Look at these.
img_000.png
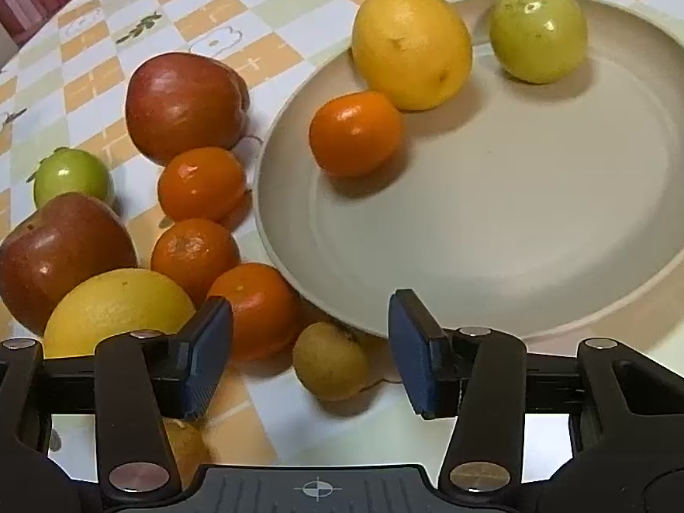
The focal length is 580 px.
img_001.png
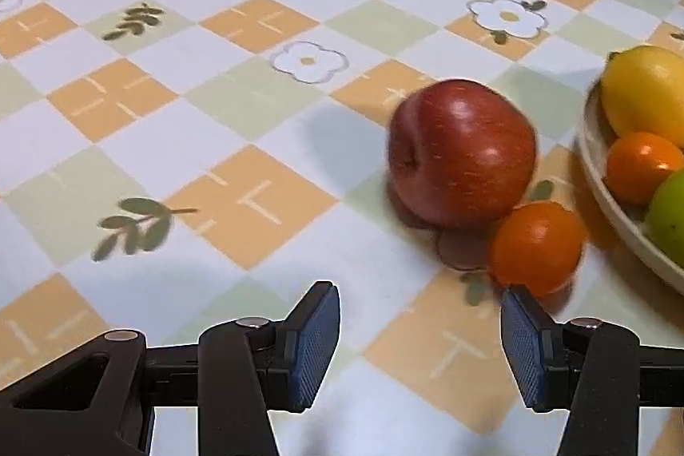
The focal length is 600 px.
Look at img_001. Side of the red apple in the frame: right.
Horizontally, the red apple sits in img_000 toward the left.
